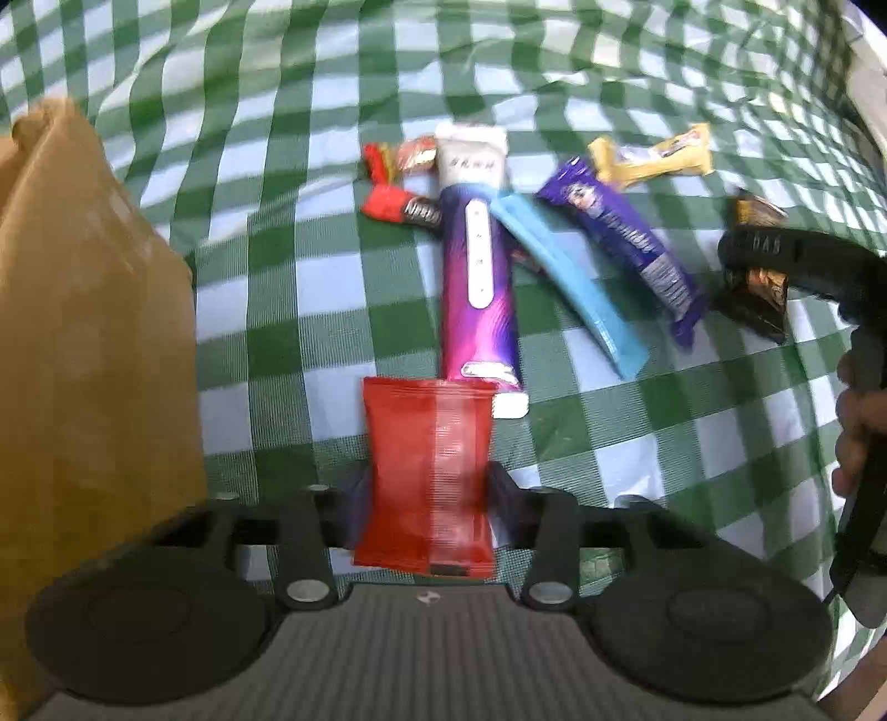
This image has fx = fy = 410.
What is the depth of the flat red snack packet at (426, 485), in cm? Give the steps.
True size: about 7.1 cm
Opposite edges: (424, 573), (429, 379)
Size in pixels = sqrt((429 - 424)^2 + (573 - 379)^2) = 194 px
Depth = focal length * true size / size in pixels = 410 * 7.1 / 194 = 15.0 cm
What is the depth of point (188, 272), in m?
0.184
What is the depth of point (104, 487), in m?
0.090
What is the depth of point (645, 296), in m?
0.191
